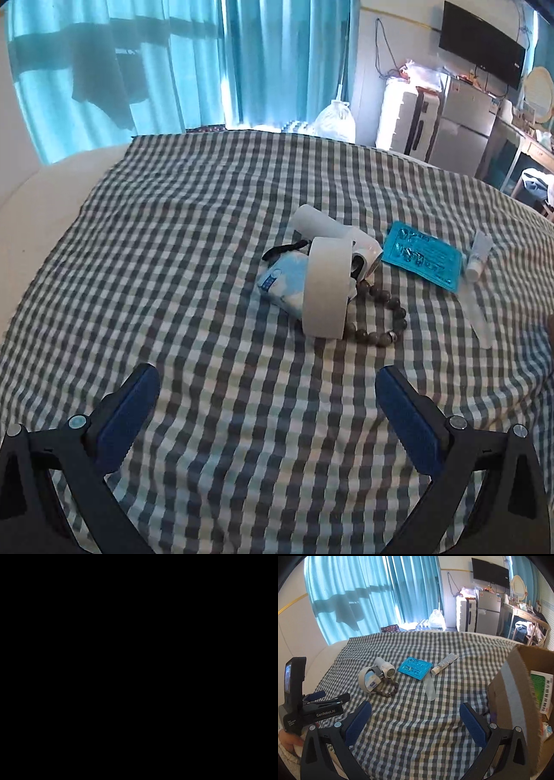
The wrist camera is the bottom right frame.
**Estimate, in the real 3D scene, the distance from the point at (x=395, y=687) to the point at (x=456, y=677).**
17.7 cm

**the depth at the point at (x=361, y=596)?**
95.1 cm

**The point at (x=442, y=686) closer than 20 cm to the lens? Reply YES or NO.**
NO

